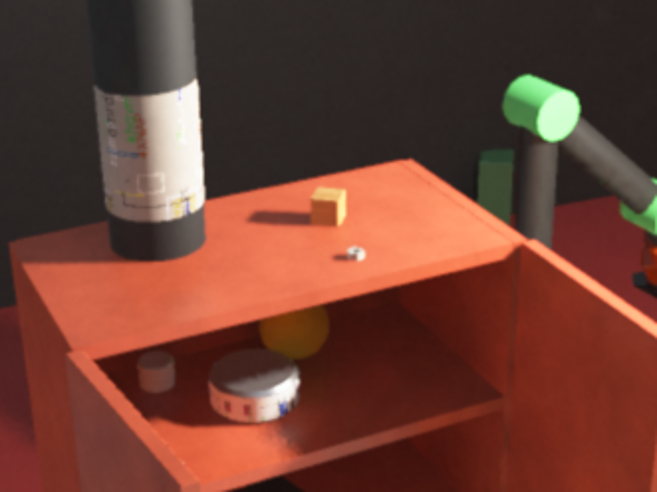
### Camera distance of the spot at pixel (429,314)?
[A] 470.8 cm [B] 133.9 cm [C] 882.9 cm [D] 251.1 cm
B

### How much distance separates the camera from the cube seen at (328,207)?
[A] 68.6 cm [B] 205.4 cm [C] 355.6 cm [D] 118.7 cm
D

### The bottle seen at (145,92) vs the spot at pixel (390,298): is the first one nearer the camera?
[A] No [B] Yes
B

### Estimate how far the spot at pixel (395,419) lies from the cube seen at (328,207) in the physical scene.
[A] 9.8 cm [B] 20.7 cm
B

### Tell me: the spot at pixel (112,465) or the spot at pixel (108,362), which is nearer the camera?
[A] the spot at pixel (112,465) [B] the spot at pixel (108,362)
A

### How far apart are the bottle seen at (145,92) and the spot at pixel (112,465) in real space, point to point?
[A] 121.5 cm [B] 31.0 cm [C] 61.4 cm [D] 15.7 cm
B

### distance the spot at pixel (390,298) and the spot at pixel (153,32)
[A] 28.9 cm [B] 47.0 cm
B

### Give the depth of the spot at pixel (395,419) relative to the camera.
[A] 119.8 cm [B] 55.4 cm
A

